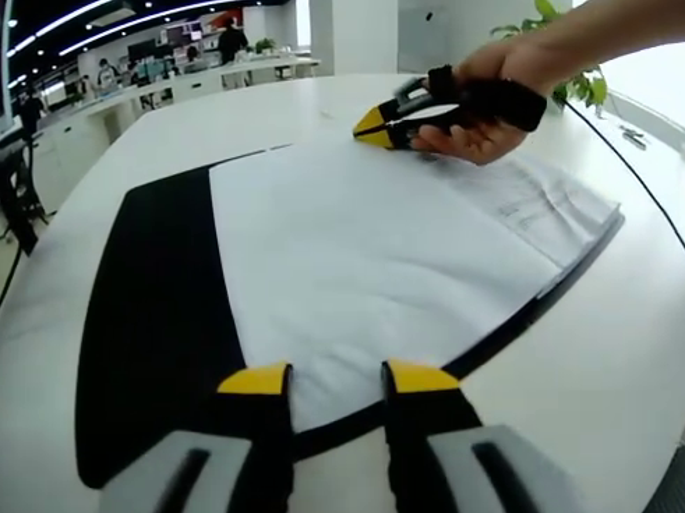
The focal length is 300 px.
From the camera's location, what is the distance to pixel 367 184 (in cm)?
24.5

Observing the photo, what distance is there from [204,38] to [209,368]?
17.529 ft

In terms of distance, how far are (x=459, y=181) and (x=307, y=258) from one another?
0.506 feet

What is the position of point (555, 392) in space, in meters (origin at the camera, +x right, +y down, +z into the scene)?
(0.106, 0.071, 0.107)

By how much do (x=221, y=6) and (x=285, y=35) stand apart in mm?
1694

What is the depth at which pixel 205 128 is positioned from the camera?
0.445 metres

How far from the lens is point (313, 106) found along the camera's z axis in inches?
20.09

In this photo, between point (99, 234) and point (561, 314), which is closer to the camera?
point (561, 314)

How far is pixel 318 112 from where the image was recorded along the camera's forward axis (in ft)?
1.559

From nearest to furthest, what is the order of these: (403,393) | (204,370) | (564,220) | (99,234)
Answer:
(403,393), (204,370), (564,220), (99,234)

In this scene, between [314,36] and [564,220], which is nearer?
[564,220]

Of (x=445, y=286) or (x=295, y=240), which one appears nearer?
(x=445, y=286)

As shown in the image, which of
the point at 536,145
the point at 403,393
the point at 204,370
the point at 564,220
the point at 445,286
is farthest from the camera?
the point at 536,145

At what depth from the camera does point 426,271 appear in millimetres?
168

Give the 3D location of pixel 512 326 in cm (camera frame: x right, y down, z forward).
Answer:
(9.4, 4.1, 14.0)

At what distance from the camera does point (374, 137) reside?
11.54 inches

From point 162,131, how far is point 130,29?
22.172ft

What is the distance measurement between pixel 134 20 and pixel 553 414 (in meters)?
7.263

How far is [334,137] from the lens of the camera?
1.107 feet

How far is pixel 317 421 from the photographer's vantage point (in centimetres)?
10.8

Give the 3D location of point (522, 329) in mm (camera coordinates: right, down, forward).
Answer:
(99, 43, 138)

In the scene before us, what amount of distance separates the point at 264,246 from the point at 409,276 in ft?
0.320

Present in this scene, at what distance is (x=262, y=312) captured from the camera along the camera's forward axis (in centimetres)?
15.2
